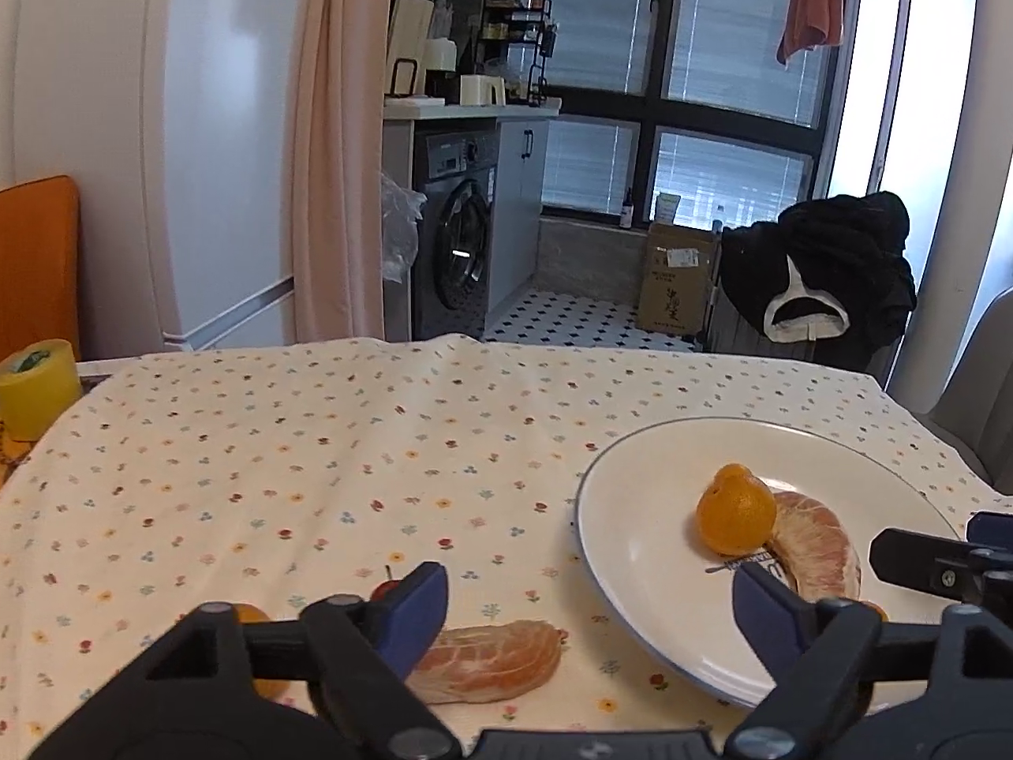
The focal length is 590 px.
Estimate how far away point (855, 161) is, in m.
1.91
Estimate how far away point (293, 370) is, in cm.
41.6
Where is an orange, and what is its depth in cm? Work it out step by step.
Pixel: (737, 512)
Endpoints: (714, 550), (759, 479)
Apparent size = sqrt((759 - 714)**2 + (550 - 479)**2) = 84 px
True size ~ 4.2 cm
Depth = focal length * true size / apparent size = 590 * 4.2 / 84 = 29.5 cm
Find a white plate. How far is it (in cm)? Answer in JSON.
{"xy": [662, 580], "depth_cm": 27.2}
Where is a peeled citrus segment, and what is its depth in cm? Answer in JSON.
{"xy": [487, 662], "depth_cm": 20.4}
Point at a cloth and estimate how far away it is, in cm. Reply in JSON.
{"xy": [816, 10], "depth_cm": 148.8}
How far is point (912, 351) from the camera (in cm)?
120.9
